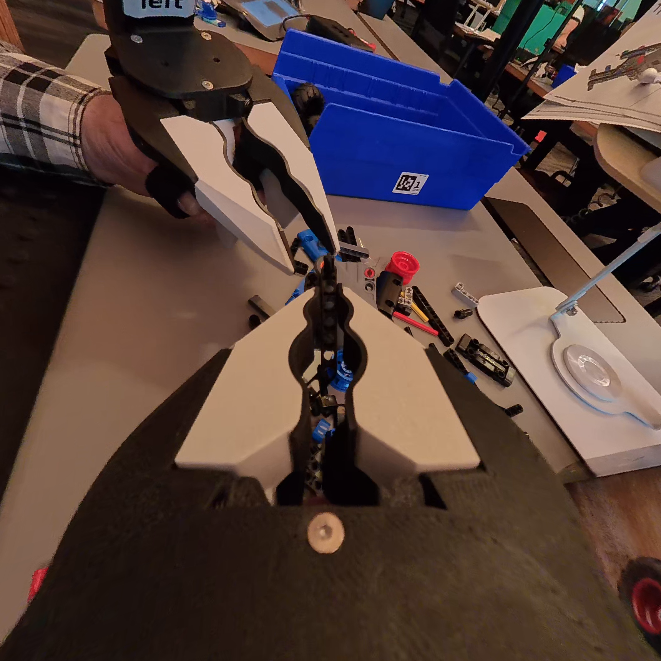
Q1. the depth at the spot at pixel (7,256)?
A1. 0.198 m from the camera.

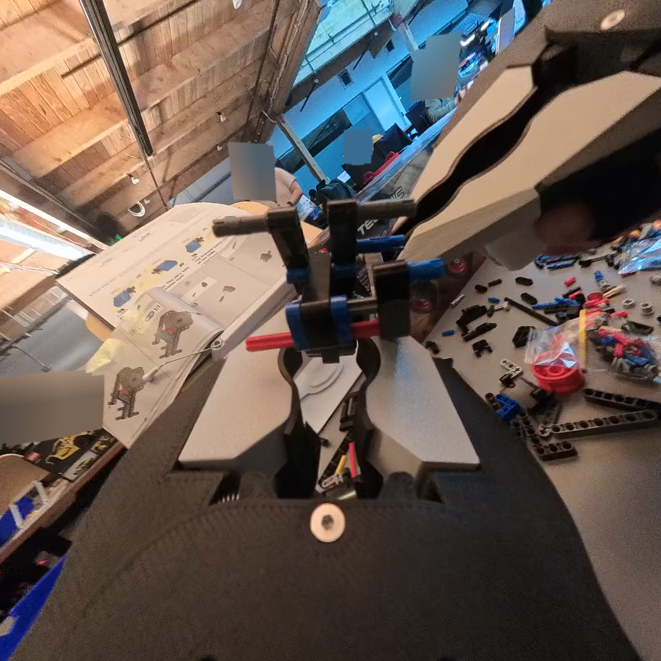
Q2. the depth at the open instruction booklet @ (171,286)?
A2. 0.410 m from the camera.

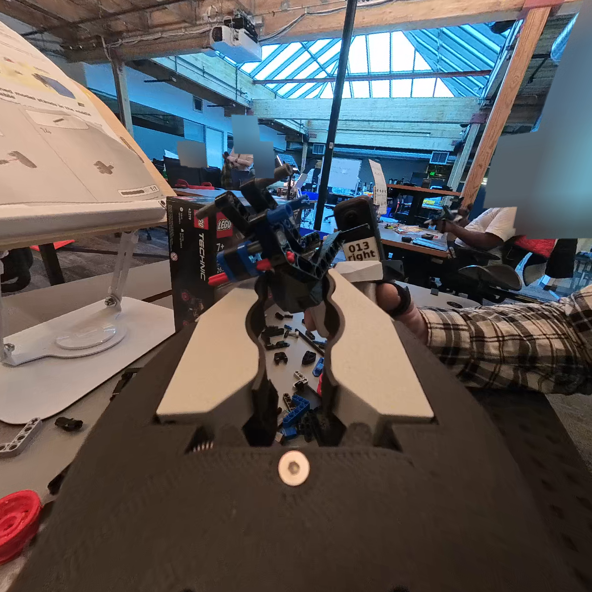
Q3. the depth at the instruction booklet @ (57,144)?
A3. 0.267 m from the camera.

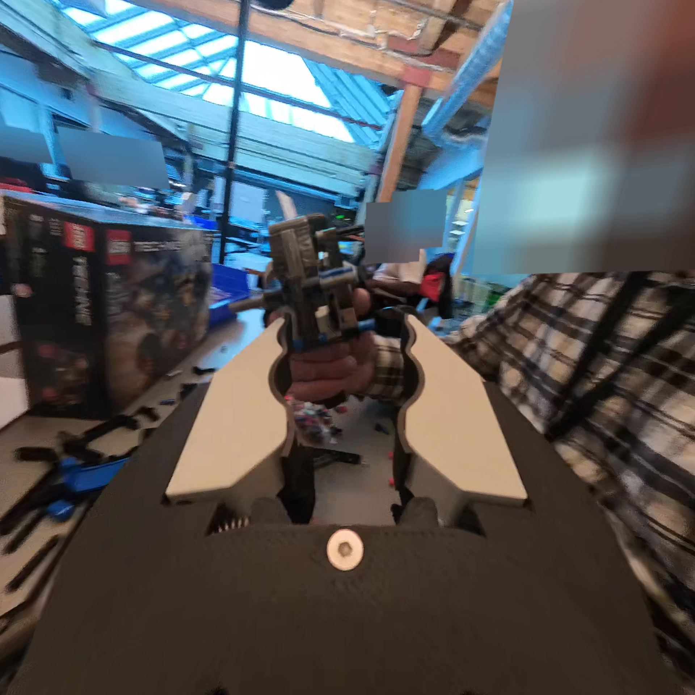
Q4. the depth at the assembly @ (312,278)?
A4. 0.157 m from the camera.

